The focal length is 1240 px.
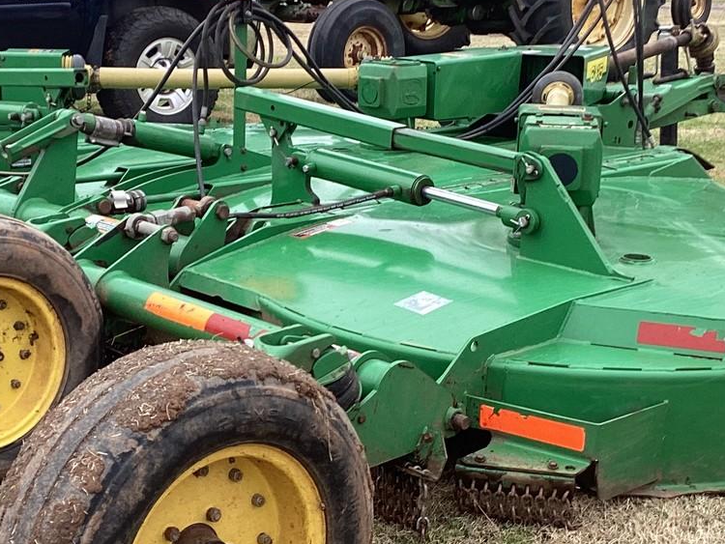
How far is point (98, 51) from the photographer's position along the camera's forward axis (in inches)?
307

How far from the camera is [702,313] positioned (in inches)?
127

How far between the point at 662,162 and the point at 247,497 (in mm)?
3066

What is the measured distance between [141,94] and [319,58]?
1828 millimetres

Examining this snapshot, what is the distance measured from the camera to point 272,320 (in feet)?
11.1

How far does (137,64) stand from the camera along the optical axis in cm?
771

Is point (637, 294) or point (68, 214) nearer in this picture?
point (637, 294)

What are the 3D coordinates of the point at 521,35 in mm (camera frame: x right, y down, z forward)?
(1202, -1795, 9559)

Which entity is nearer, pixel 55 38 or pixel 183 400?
pixel 183 400

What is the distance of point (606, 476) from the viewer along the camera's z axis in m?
3.02

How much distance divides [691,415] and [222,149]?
2277 mm

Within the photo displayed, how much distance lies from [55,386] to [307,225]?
43.9 inches

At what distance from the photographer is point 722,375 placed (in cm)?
308

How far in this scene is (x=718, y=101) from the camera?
593 cm

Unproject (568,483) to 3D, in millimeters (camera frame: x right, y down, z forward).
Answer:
(498, 513, 3011)

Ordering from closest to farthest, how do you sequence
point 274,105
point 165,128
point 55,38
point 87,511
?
point 87,511 → point 274,105 → point 165,128 → point 55,38

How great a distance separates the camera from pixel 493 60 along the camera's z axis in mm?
5166

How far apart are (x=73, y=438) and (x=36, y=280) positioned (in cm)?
120

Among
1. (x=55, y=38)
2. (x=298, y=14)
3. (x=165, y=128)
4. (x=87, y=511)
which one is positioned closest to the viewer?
(x=87, y=511)

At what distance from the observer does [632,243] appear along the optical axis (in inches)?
154

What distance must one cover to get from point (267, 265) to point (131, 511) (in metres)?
1.76

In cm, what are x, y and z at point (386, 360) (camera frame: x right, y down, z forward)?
(6, 22, 299)

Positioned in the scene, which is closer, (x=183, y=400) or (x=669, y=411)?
(x=183, y=400)
